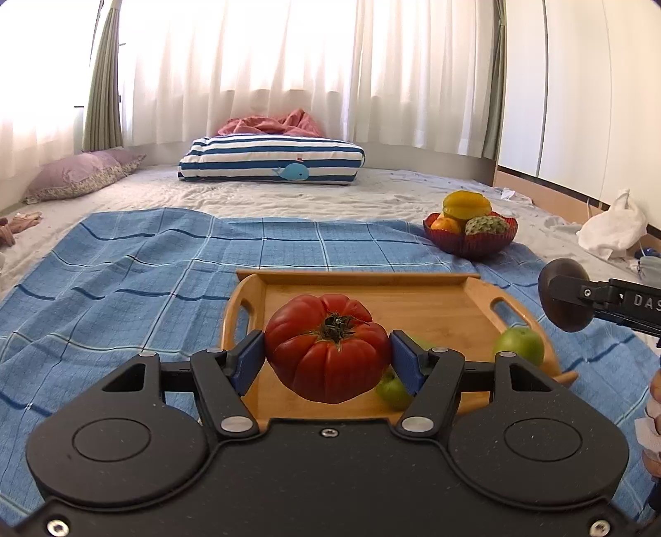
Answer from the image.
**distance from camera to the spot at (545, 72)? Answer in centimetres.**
100.0cm

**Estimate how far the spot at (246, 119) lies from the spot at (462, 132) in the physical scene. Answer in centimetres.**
124.6cm

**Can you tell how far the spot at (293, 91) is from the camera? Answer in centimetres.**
148.7cm

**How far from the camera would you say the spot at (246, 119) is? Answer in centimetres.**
126.6cm

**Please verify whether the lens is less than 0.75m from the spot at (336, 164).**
no

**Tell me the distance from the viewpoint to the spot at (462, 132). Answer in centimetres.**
163.5cm

